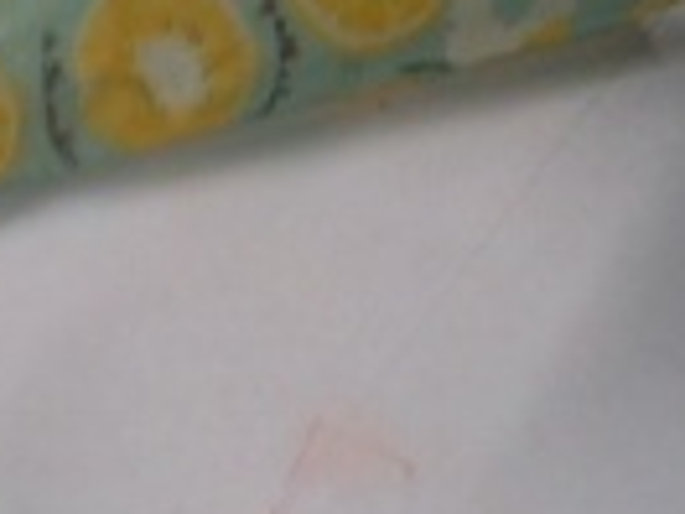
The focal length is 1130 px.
Q: Need depth of pixel column 464, row 511 from the camera.
(A) 71.0 centimeters (B) 41.9 centimeters (C) 24.7 centimeters
A: (C)
Q: Need depth of pixel column 557, row 386 from the camera.
(A) 14.9 centimeters (B) 27.8 centimeters
A: (B)
Q: Need depth of pixel column 241, row 220 from the camera.
(A) 47.3 centimeters (B) 79.9 centimeters (C) 28.0 centimeters (D) 16.6 centimeters
A: (C)
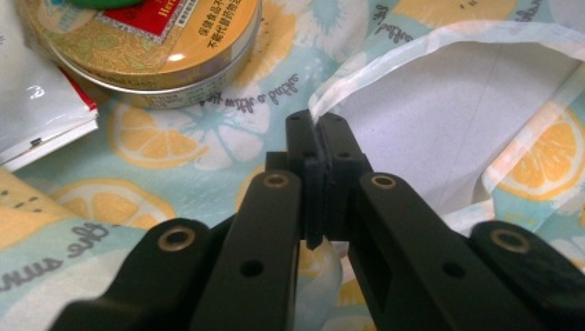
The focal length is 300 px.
Q: Need depth of pixel column 308, row 108 from the camera.
(A) 10.8 centimeters (B) 22.8 centimeters (C) 15.7 centimeters
A: (A)
Q: Need depth of pixel column 427, row 189 from the camera.
(A) 20.2 centimeters (B) 10.9 centimeters
A: (B)
Q: Need depth of pixel column 468, row 156 from the camera.
(A) 12.1 centimeters (B) 2.7 centimeters (C) 7.3 centimeters (D) 4.5 centimeters
A: (A)
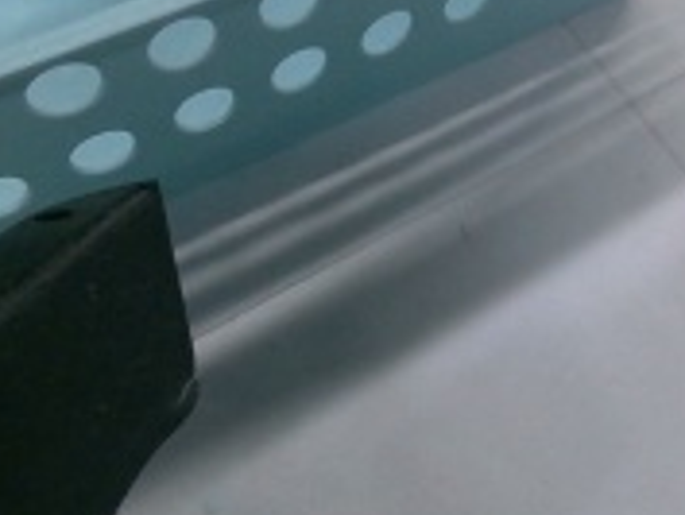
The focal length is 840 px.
Q: Need depth of pixel column 354, row 443 from the camera.
(A) 6.8 centimeters (B) 13.0 centimeters (C) 24.8 centimeters
A: (B)
Q: Need depth of pixel column 102, row 443 from the camera.
(A) 7.8 centimeters (B) 3.7 centimeters
A: (A)
Q: Need depth of pixel column 94, row 98 from the camera.
(A) 16.8 centimeters (B) 7.9 centimeters (C) 5.4 centimeters (D) 11.5 centimeters
A: (D)
